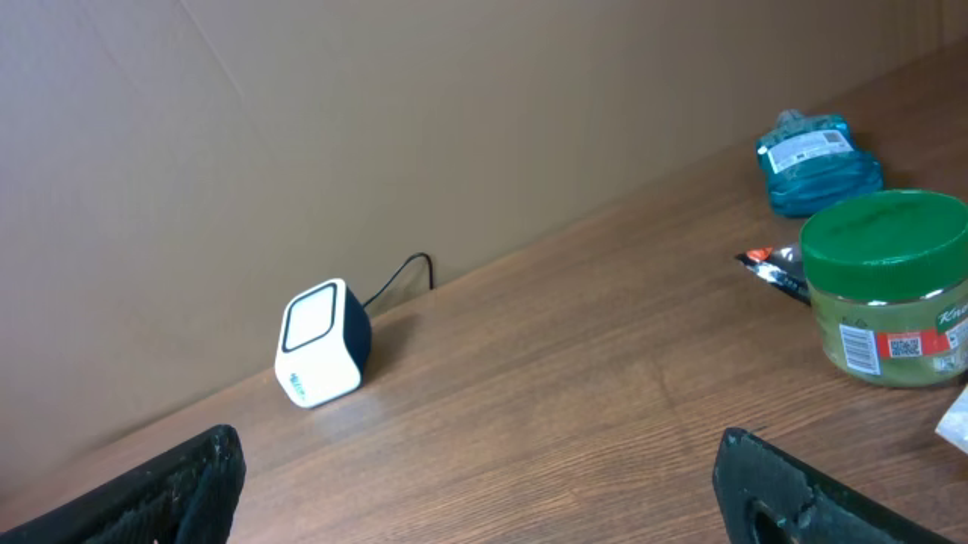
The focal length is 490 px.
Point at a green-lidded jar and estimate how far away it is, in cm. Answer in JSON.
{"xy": [885, 241], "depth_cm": 23.2}
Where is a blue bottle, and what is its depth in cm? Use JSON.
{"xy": [819, 168], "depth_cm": 40.3}
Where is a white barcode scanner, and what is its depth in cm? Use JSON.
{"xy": [327, 333], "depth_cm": 52.3}
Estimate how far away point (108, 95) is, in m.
0.55
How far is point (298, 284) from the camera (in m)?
0.66
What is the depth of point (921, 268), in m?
0.22
